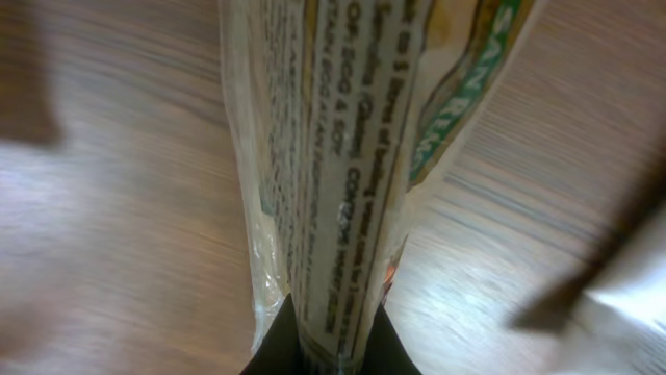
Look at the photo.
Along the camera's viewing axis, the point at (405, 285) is 20.7 cm out.
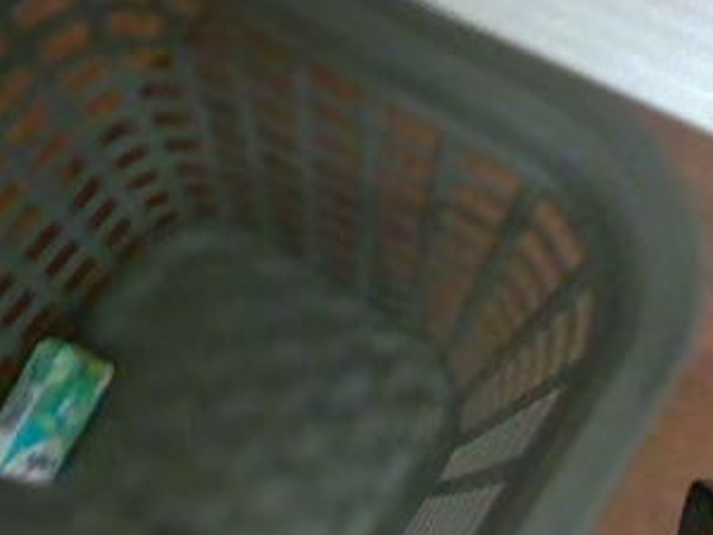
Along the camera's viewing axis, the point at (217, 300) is 48.7 cm out.
